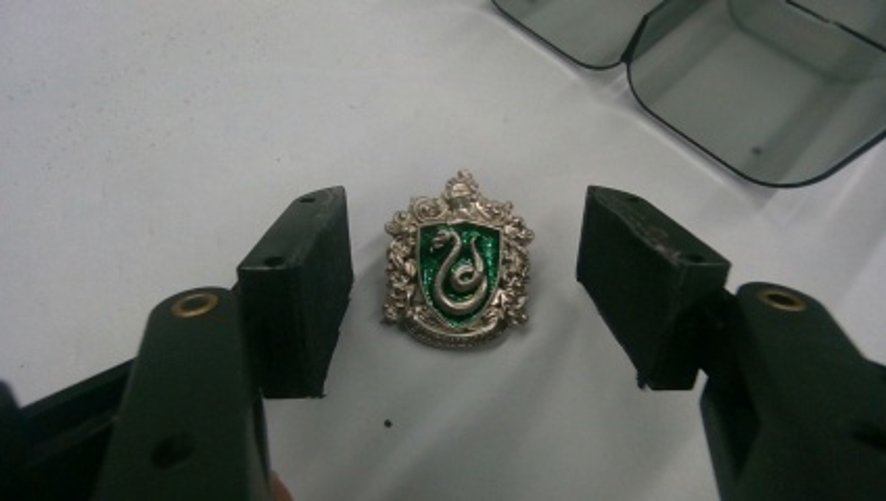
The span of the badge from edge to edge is 1.2 inches.
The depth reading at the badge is 4.0 inches.
